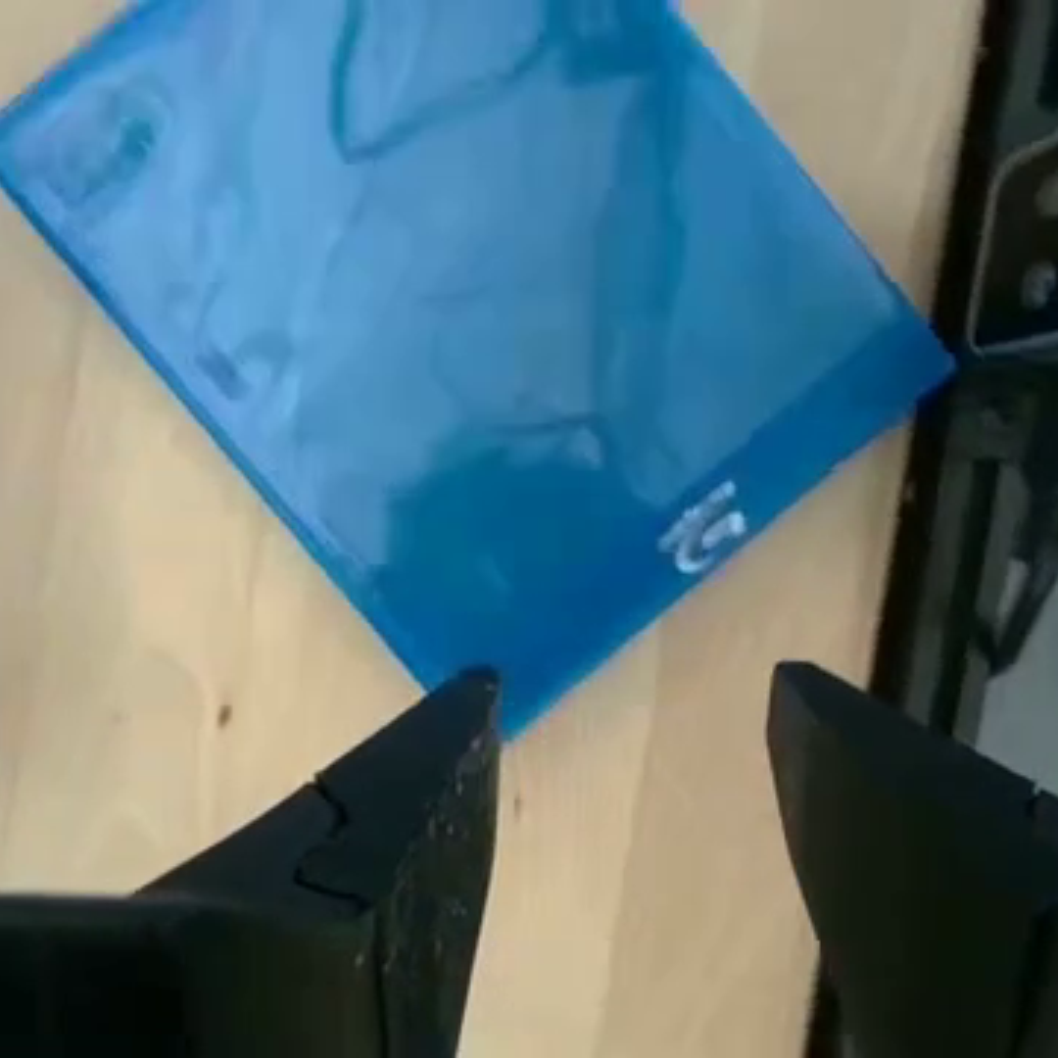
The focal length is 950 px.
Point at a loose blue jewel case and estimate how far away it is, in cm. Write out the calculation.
Pixel: (459, 327)
Opposite edges: (224, 451), (711, 53)
Size in pixels = √((711 - 224)² + (451 - 53)²) = 629 px
True size ≈ 13.7 cm
Distance = focal length · true size / size in pixels = 950 · 13.7 / 629 = 20.7 cm
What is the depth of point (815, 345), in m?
0.21
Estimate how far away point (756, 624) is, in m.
0.22
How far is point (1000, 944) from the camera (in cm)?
6.0
